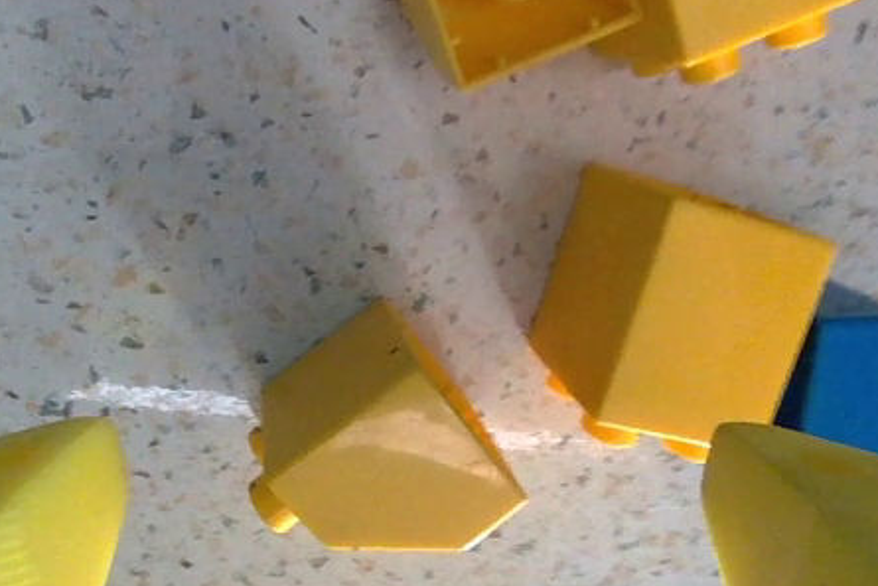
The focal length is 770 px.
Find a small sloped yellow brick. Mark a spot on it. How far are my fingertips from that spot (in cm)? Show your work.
Where the fingertips would meet: at (412, 460), depth ≈ 9.3 cm
Small sloped yellow brick: at (383, 440), depth ≈ 11.6 cm
Forward = object depth - fingertip depth = 11.6 - 9.3 = 2.3 cm
Right of the fingertips ≈ -0.4 cm
Down from the fingertips ≈ 0.5 cm
Distance = sqrt(forward^2 + right^2 + down^2) = sqrt(2.3^2 + (-0.4)^2 + 0.5^2) = 2.4 cm
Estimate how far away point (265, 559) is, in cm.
14.9
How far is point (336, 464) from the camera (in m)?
0.115
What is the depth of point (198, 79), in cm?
13.0
